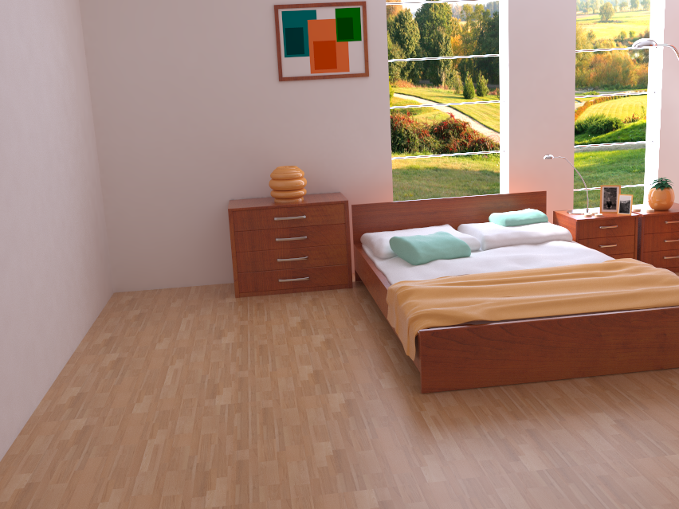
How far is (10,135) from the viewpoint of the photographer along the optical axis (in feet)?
10.3

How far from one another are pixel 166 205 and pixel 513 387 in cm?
290

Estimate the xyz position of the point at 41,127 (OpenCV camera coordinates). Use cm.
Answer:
(-154, -65, 361)

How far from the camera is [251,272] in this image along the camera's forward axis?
15.8ft

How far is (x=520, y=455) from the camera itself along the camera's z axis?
263 centimetres

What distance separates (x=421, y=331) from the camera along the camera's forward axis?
3121mm

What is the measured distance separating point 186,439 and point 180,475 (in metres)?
0.28

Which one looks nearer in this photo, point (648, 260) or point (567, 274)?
point (567, 274)

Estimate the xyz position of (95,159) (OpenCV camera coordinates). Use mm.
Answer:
(-1681, -652, 4826)

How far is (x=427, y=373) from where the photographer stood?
317 cm

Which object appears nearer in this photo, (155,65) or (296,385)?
(296,385)

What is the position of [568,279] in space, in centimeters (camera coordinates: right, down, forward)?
(117, 13, 363)

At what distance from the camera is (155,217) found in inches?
199

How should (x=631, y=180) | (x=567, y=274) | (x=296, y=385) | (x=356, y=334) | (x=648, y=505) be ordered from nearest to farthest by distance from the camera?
(x=648, y=505)
(x=296, y=385)
(x=567, y=274)
(x=356, y=334)
(x=631, y=180)

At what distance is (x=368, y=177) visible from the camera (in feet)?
17.0

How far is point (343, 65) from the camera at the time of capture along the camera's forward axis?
4991 millimetres

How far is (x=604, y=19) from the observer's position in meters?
6.97

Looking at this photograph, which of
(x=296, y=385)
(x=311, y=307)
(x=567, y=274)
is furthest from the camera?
(x=311, y=307)

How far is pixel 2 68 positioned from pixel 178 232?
2132mm

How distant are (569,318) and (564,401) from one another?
38cm

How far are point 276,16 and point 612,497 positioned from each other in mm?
3749

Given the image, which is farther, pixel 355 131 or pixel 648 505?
pixel 355 131

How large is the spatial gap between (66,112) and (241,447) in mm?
2434
